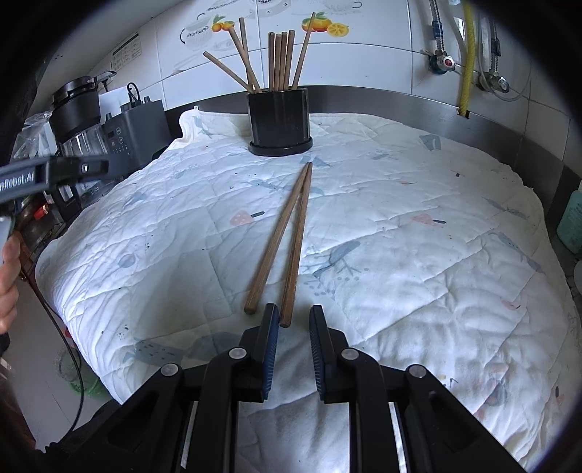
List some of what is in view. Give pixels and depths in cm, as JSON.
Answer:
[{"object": "white quilted cloth", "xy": [419, 255], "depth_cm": 15.5}, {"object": "black utensil holder", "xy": [279, 119], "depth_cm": 30.5}]

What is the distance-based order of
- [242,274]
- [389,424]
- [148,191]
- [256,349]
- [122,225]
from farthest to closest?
[148,191] → [122,225] → [242,274] → [256,349] → [389,424]

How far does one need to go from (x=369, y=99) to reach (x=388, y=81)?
2.73 inches

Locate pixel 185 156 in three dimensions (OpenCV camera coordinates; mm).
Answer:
(-227, -201, 405)

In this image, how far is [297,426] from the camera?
0.082 metres

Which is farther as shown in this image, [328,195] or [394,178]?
[394,178]

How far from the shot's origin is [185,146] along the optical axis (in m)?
0.480

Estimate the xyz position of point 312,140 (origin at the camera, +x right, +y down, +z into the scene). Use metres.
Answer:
(0.039, -0.215, 0.396)

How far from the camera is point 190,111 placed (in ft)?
1.473

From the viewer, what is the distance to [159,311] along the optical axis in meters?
0.134

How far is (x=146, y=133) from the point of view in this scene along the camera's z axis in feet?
1.296

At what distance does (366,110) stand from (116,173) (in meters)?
0.591

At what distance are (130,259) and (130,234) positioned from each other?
51mm

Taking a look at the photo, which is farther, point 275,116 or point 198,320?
point 275,116

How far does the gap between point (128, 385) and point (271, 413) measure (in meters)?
0.093

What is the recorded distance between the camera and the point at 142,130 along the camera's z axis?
380 mm

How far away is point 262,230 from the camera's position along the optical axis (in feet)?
0.633

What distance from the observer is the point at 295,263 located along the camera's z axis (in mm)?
158
